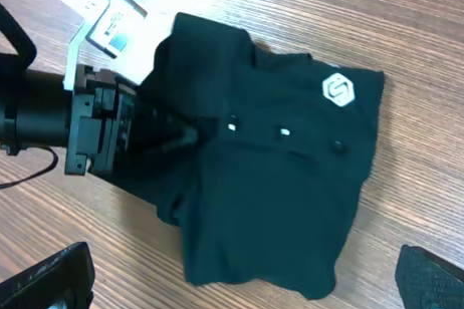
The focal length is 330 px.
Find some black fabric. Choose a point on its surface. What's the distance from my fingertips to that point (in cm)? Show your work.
Where the fingertips would meet: at (251, 260), depth ≈ 9.5 cm
Black fabric: at (256, 191), depth ≈ 29.3 cm
Forward = object depth - fingertip depth = 29.3 - 9.5 = 19.8 cm
Right of the fingertips ≈ 0.4 cm
Down from the fingertips ≈ 1.1 cm
Total distance = sqrt(forward^2 + right^2 + down^2) = sqrt(19.8^2 + 0.4^2 + 1.1^2) = 19.8 cm
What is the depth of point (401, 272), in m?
0.094
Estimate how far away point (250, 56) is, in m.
0.290
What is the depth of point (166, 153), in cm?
29.9
